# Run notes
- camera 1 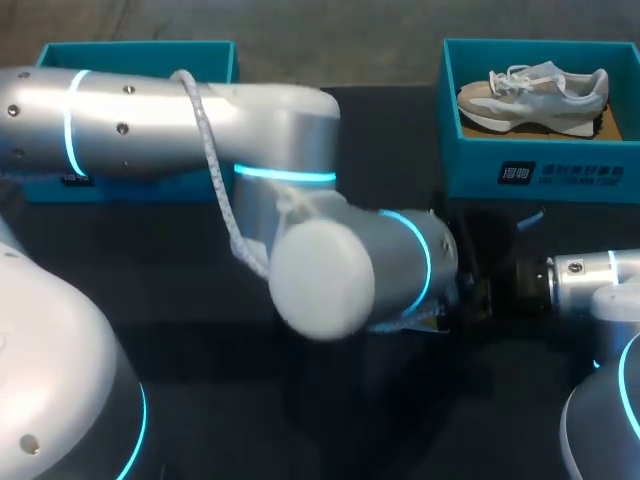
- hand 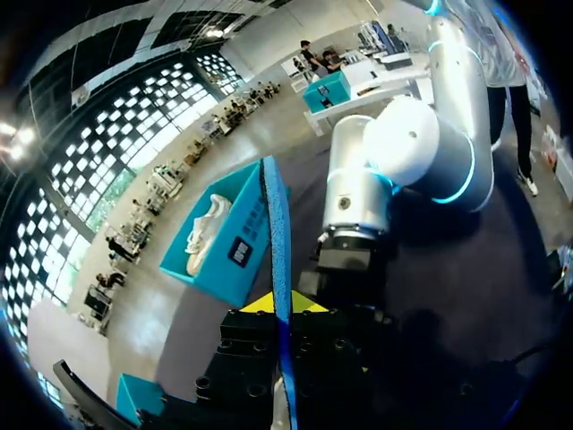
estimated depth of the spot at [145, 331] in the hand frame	225 cm
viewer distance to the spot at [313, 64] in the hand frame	300 cm
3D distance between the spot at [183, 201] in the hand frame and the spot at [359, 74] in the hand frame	558 cm
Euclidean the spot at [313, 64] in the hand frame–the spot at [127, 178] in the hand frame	745 cm
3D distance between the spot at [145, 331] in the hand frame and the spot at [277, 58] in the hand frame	948 cm
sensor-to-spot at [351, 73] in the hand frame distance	260 cm
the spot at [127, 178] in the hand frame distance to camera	544 cm
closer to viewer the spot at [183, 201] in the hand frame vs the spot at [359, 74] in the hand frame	The spot at [359, 74] in the hand frame
